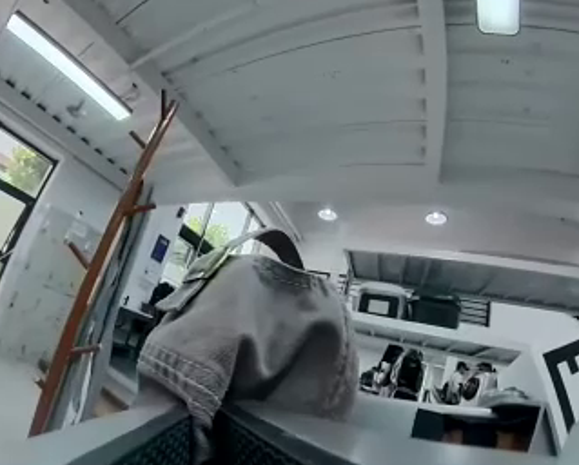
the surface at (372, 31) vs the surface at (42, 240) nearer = surface at (372, 31)
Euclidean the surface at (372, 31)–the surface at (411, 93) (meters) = 0.52
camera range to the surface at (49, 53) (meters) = 1.29
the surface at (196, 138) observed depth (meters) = 2.41
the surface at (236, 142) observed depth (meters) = 2.69
